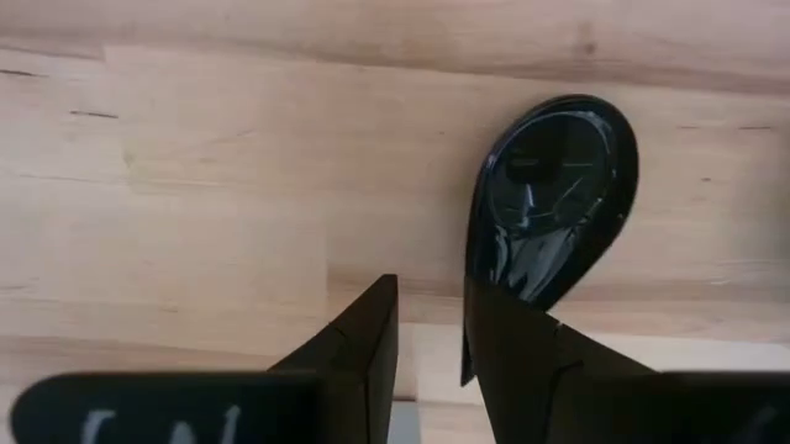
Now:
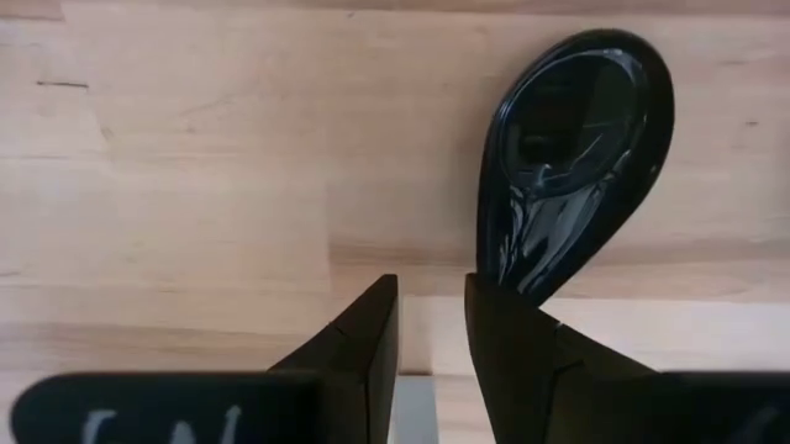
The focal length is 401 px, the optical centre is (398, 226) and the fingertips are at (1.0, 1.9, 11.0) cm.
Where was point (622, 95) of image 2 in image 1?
[595, 151]
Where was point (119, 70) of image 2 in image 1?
[147, 105]
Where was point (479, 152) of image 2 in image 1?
[469, 194]
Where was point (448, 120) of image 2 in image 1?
[442, 164]
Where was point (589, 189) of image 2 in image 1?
[565, 231]
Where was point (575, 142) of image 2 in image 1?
[554, 188]
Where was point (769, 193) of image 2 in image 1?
[724, 241]
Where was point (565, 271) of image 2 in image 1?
[547, 301]
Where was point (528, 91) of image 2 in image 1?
[514, 143]
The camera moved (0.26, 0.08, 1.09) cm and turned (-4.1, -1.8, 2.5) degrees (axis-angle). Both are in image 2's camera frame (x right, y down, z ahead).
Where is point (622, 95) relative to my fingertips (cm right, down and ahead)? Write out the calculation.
Same point in image 1: (595, 151)
Lens distortion: small
With the camera's turn undone = (595, 151) rotated by (4.1, 1.8, -2.5) degrees = (610, 110)
Disparity in y = 110 − 95 = 15 px
Pixels from centre = 110 − 226 = -116 px
Depth = (focal length × move down − pixels from centre × move ahead) ÷ disparity = (401 × 0.08 − (-116) × 1.09) ÷ 15 = (32.08 − (-126.44)) ÷ 15 = 158.52 ÷ 15 = 10.6 cm
Right of the camera = (x − centre x) × depth ÷ focal length = (622 − 398) × 10.6 ÷ 401 = 5.9 cm
Down from the camera = (y − centre y) × depth ÷ focal length = (95 − 226) × 10.6 ÷ 401 = -3.5 cm
From the fingertips = (right, down, depth) − fingertips = (5.9, -3.5, 10.6) − (1.0, 1.9, 11.0) = (4.9, -5.4, -0.4) cm
Between the fingers? no
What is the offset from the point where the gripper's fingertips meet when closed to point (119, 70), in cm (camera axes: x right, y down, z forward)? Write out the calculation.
Same point in image 1: (147, 105)
Lens distortion: small
With the camera's turn undone = (147, 105) rotated by (4.1, 1.8, -2.5) degrees = (153, 87)
Disparity in x = 153 − 119 = 34 px
Pixels from centre = 153 − 398 = -245 px
Depth = (focal length × move right − pixels from centre × move ahead) ÷ disparity = (401 × 0.26 − (-245) × 1.09) ÷ 34 = (104.26 − (-267.05)) ÷ 34 = 371.31 ÷ 34 = 10.9 cm
Right of the camera = (x − centre x) × depth ÷ focal length = (119 − 398) × 10.9 ÷ 401 = -7.6 cm
Down from the camera = (y − centre y) × depth ÷ focal length = (70 − 226) × 10.9 ÷ 401 = -4.2 cm
From the fingertips = (right, down, depth) − fingertips = (-7.6, -4.2, 10.9) − (1.0, 1.9, 11.0) = (-8.6, -6.1, -0.1) cm
Between the fingers? no
